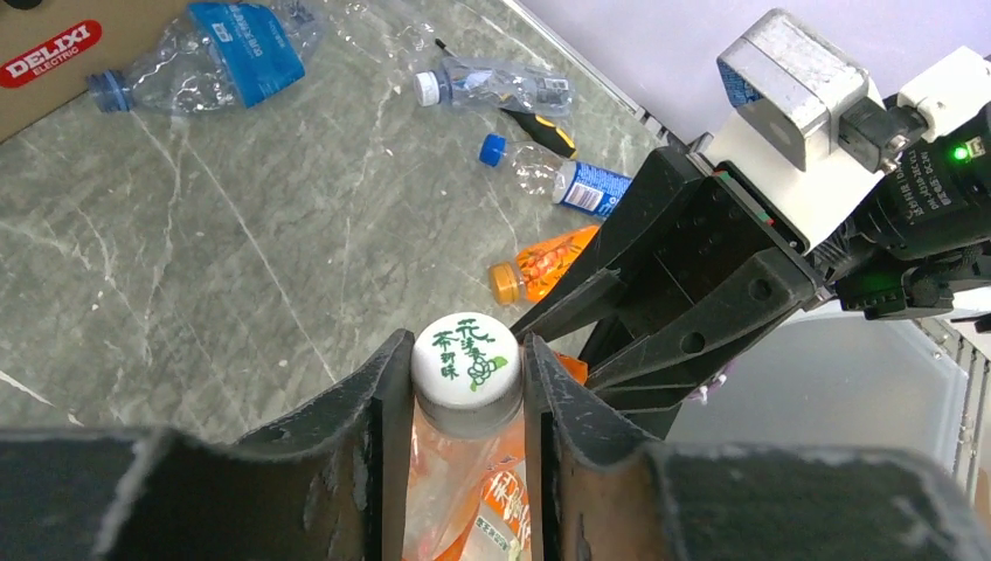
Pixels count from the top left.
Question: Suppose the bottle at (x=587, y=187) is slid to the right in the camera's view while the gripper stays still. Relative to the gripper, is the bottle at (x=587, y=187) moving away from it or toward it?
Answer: away from it

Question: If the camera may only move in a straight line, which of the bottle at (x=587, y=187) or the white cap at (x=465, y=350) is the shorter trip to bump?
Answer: the white cap

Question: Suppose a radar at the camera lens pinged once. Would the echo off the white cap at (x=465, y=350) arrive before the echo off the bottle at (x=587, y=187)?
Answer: yes

